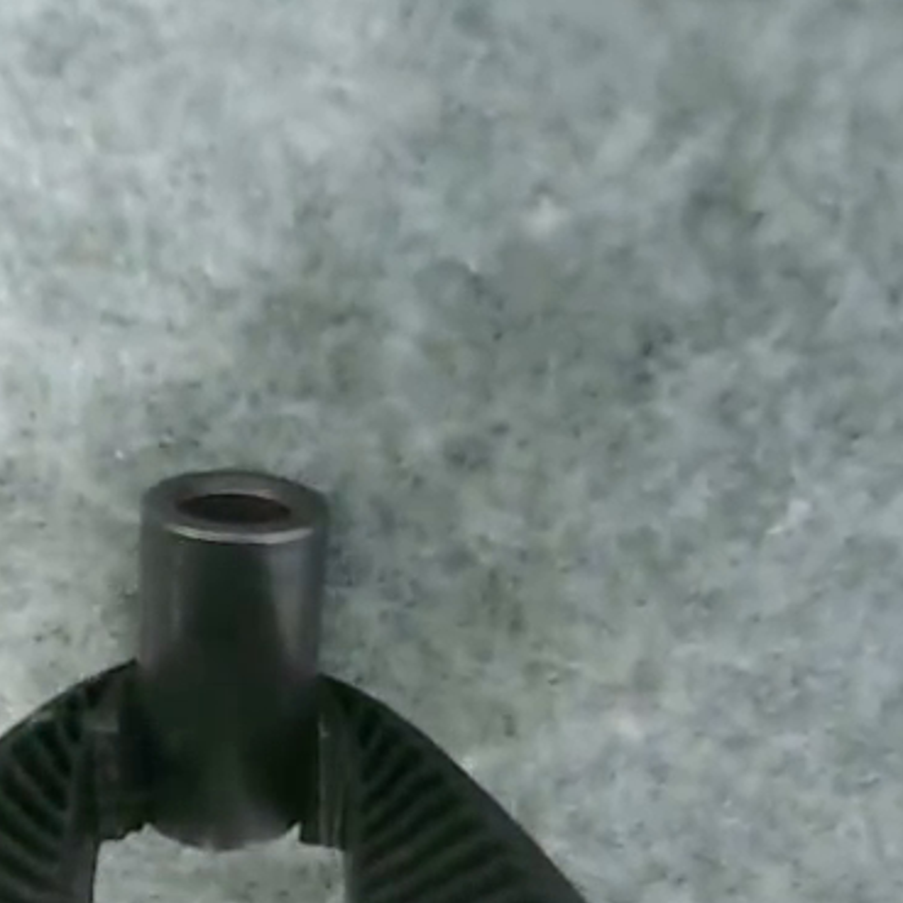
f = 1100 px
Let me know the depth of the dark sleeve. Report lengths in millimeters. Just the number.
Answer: 107
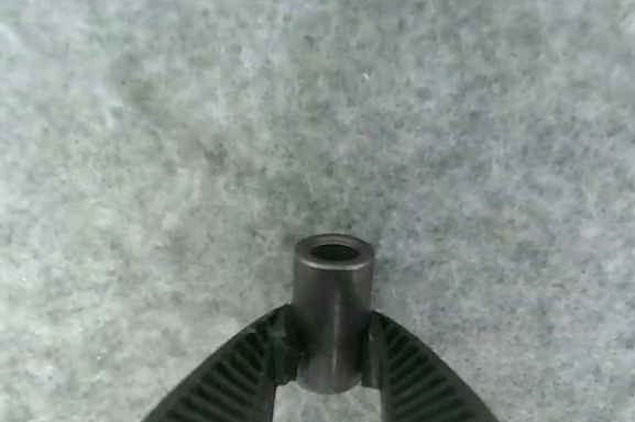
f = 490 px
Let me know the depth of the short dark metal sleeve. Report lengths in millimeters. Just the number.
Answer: 112
